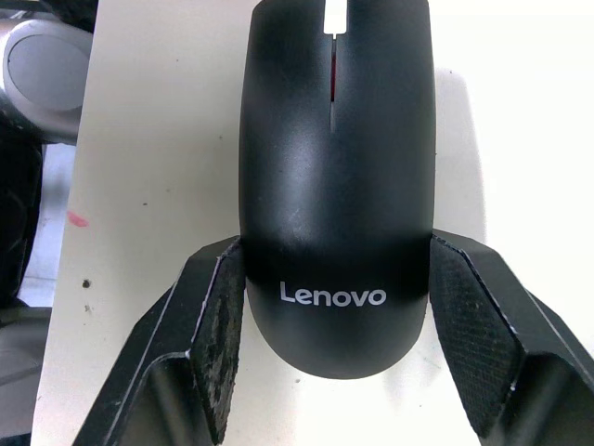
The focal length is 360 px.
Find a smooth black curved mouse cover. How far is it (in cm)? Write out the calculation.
Location: (337, 181)
Edges: (337, 36), (337, 377)
Apparent size = 377 − 36 = 341 px
Real size ≈ 8.5 cm
Depth = focal length × real size ÷ apparent size = 360 × 8.5 ÷ 341 = 9.0 cm
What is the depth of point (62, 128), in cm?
27.9
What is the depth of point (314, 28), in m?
0.087
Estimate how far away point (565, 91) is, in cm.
12.5
